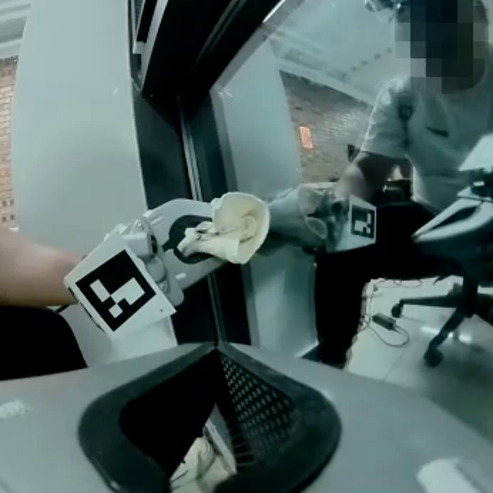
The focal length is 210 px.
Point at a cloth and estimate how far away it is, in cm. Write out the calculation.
Pixel: (232, 225)
Edge pixels: (210, 254), (260, 198)
Apparent size = sqrt((260 - 210)^2 + (254 - 198)^2) = 75 px
Physical size ≈ 8.0 cm
Depth = focal length * physical size / apparent size = 210 * 8.0 / 75 = 22.4 cm
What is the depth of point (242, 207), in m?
0.221
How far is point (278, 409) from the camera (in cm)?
6.0
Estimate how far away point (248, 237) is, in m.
0.222
